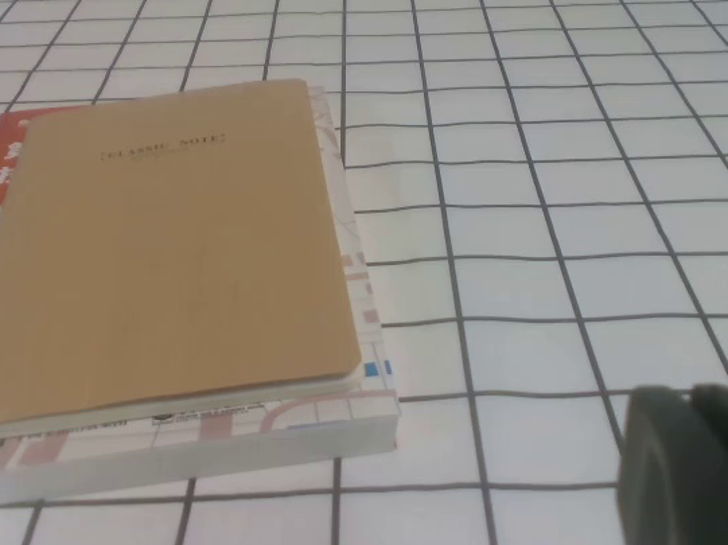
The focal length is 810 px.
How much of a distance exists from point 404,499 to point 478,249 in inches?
5.33

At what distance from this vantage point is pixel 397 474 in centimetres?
26.9

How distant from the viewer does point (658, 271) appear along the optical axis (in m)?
0.34

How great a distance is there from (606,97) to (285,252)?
241 mm

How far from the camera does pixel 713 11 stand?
0.55m

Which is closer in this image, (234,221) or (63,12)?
(234,221)

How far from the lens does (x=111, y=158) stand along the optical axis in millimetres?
378

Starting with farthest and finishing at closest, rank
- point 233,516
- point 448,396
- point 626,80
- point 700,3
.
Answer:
point 700,3 > point 626,80 > point 448,396 > point 233,516

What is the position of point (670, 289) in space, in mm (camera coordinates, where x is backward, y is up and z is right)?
(-336, -7, 126)

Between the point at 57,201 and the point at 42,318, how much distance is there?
7.7 centimetres

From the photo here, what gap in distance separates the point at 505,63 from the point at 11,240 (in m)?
0.30

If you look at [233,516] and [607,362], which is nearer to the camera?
[233,516]

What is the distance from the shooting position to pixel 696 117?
0.44 meters

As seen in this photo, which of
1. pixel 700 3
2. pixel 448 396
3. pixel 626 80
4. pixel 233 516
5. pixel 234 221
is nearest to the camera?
pixel 233 516

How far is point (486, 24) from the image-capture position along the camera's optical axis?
546 millimetres

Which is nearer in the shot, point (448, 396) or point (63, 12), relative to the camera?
point (448, 396)

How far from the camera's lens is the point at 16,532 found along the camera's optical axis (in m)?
0.26

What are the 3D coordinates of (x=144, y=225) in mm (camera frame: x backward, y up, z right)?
(-335, 19, -90)

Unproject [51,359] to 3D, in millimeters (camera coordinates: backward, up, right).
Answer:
(-281, -30, -107)

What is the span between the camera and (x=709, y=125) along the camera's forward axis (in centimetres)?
43.7

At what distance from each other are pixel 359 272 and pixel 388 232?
5.6cm

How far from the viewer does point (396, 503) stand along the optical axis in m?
0.26

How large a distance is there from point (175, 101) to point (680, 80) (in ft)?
0.94
